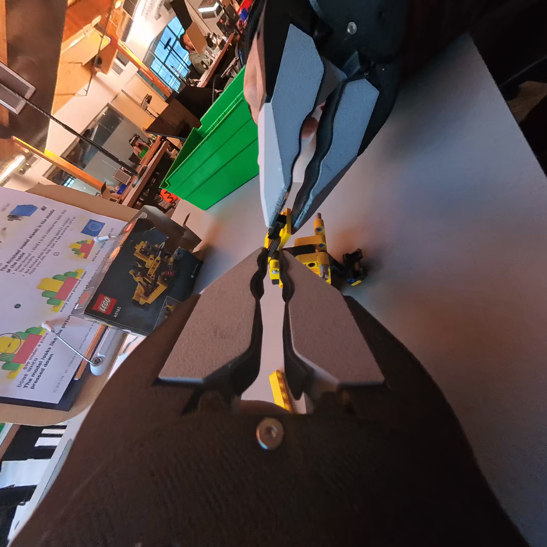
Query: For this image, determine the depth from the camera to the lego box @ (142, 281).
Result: 314 mm from the camera.
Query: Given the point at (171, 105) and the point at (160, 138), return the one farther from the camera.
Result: That's the point at (160, 138).
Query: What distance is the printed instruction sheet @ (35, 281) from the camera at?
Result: Estimated at 328 mm.
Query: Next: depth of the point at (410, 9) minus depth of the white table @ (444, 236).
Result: Roughly 42 mm.
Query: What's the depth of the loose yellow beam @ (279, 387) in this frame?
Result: Depth: 171 mm.
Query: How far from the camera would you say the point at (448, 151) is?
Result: Looks like 175 mm.
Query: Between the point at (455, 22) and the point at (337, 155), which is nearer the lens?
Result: It's the point at (337, 155).
